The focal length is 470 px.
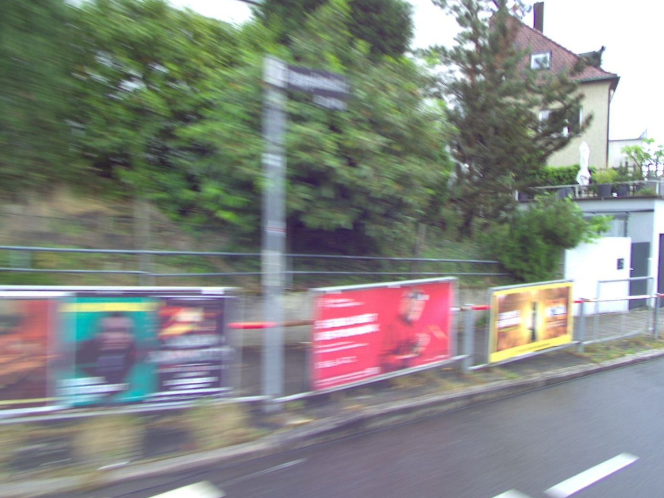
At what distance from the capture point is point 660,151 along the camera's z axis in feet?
44.8

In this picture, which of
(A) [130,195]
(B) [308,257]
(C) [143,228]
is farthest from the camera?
(A) [130,195]

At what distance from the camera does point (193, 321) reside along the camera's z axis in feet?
18.0

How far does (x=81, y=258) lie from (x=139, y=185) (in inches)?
49.9

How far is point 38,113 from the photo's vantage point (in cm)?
568

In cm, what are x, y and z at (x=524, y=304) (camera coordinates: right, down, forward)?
(244, 68, 604)

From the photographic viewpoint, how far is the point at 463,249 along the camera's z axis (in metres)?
9.09

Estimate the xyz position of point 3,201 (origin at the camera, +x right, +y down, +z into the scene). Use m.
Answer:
(-4.04, -0.56, 5.78)

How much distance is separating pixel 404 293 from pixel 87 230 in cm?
403

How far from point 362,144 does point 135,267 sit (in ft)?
9.75

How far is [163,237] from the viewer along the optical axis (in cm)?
589

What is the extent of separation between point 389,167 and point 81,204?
4092 mm

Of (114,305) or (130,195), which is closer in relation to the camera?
(114,305)

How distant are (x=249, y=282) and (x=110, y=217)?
1974 mm

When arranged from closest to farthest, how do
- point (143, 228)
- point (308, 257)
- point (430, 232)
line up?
point (143, 228) → point (308, 257) → point (430, 232)

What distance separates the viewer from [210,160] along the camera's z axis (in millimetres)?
6474

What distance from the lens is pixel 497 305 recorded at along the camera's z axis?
5654 millimetres

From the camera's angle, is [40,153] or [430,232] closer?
[40,153]

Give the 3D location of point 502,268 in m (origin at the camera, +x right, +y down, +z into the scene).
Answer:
(3.35, 0.36, 9.32)

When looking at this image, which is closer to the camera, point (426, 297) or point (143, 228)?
point (426, 297)

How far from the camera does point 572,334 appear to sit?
323 inches

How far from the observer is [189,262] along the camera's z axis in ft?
19.5

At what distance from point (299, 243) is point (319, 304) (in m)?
2.95
